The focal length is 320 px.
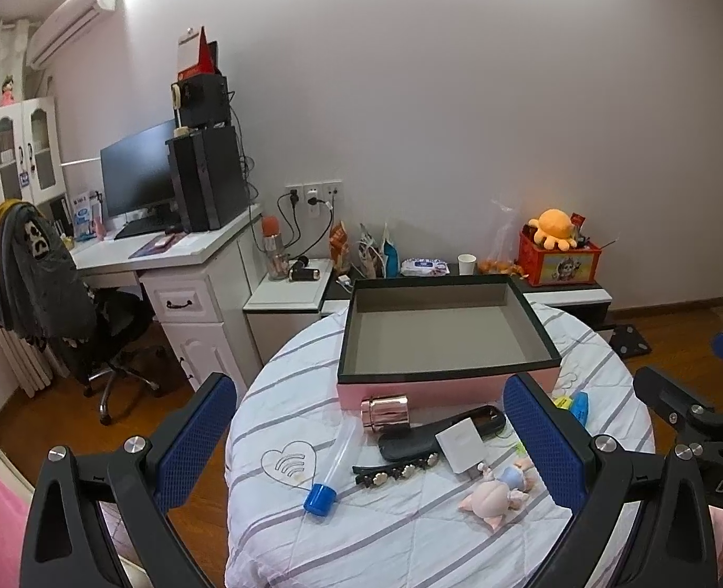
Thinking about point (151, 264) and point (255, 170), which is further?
point (255, 170)

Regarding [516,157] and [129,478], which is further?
[516,157]

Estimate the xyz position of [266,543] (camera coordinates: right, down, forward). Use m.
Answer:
(-0.093, 0.244, 0.237)

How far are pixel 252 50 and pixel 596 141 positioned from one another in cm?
155.7

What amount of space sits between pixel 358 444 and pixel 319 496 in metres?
0.088

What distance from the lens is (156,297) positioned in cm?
97.9

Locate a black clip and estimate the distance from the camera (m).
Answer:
[395, 473], 0.298 m

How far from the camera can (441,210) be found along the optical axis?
4.231 ft

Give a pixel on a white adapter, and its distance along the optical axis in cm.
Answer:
(462, 444), 29.8 cm

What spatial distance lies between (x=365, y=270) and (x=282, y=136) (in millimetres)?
669

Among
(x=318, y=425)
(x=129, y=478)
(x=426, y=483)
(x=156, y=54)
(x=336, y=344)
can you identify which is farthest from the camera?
(x=156, y=54)

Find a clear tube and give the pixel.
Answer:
[333,466]

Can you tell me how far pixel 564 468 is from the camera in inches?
2.51

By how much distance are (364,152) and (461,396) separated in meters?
1.098

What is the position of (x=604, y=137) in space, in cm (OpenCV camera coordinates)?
(109.6, -69.3, 102.5)

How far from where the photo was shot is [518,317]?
48.2cm

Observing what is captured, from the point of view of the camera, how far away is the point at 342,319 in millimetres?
564

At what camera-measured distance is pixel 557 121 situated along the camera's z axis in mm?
1036

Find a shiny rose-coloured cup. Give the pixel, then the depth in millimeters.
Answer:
(384, 411), 338 millimeters

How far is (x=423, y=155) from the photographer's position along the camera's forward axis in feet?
3.911

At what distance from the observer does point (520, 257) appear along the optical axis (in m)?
1.295
